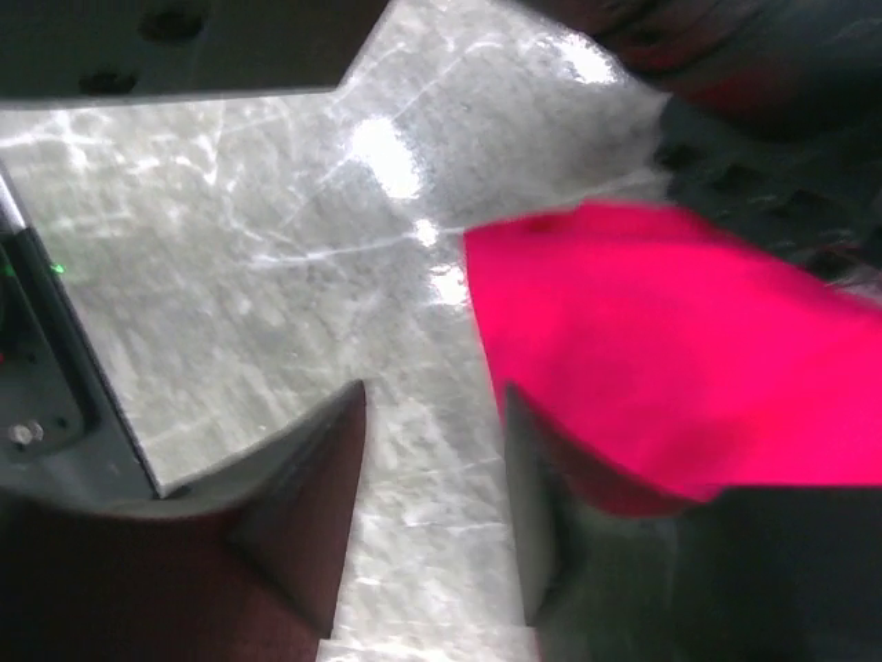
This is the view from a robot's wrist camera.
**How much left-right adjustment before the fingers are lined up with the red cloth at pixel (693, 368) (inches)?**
right by 3.6in

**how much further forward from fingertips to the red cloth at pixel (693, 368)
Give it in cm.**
roughly 3.1cm

